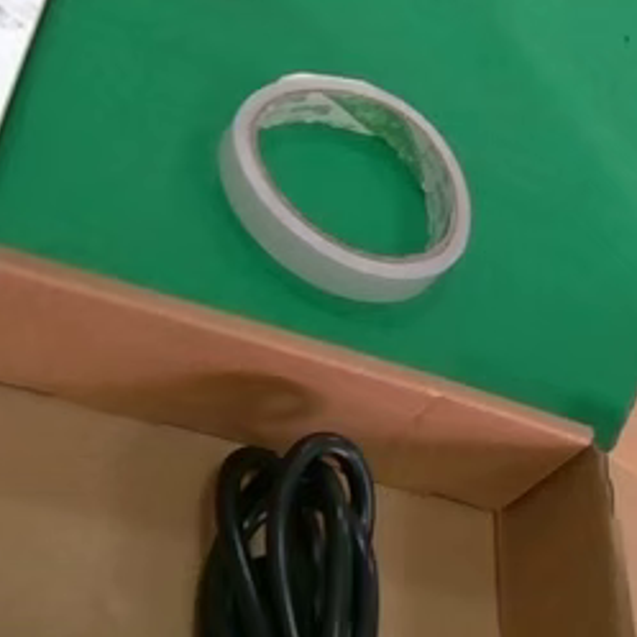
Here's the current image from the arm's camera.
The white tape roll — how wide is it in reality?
roughly 9.0 cm
